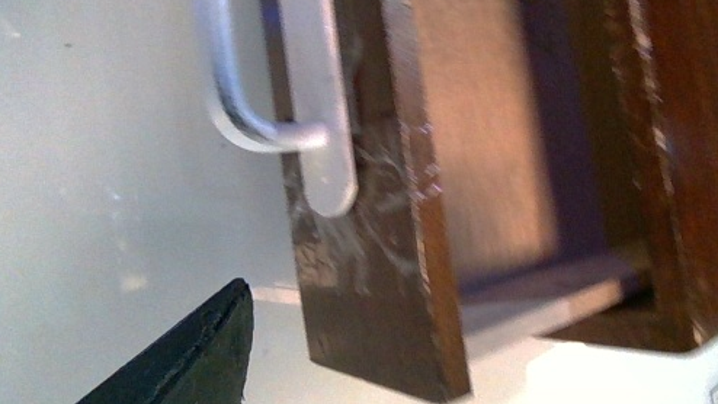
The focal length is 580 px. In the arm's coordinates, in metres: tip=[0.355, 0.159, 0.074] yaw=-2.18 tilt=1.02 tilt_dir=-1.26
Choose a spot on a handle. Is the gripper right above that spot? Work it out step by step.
Handle: pixel (288, 5)
Going straight down, the gripper lands at: (90, 292)
Gap right in the image: about 0.002 m
Gap up in the image: about 0.087 m
Image right, in the arm's axes = (cos(yaw), sin(yaw)) = (cos(-2.18), sin(-2.18)) = (-0.572, -0.820)
Image up, in the arm's axes = (-sin(yaw), cos(yaw)) = (0.820, -0.572)
Move = gap right * image right + gap up * image up = 0.002 * (-0.572, -0.820) + 0.087 * (0.820, -0.572) = (0.070, -0.051) m
Goal = tip + move = (0.355, 0.159) + (0.070, -0.051) = (0.425, 0.108) m
Length of the move = sqrt(0.070^2 + (-0.051)^2) = 0.087 m
Lined up (within 0.02 m)? 0.087 >= 0.02, so no
